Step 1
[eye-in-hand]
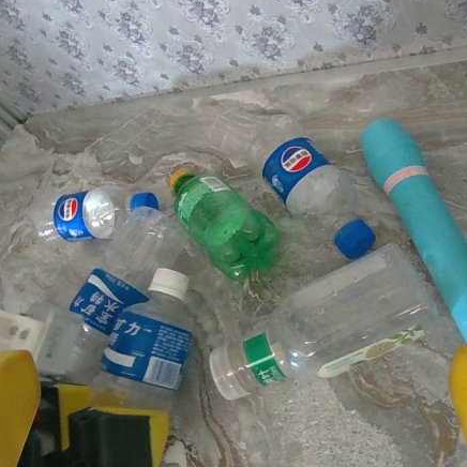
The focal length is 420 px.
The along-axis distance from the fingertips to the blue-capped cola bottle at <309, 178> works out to 26.1 centimetres.
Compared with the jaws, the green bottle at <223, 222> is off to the left.
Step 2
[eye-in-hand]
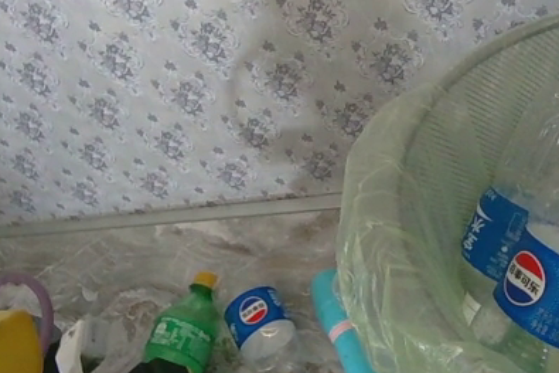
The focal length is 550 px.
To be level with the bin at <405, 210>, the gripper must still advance 14.9 centimetres.
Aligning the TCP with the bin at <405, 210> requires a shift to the right.
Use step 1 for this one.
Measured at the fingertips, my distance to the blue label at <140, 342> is 23.4 centimetres.
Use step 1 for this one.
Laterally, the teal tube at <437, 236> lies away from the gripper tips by 14.4 centimetres to the right.
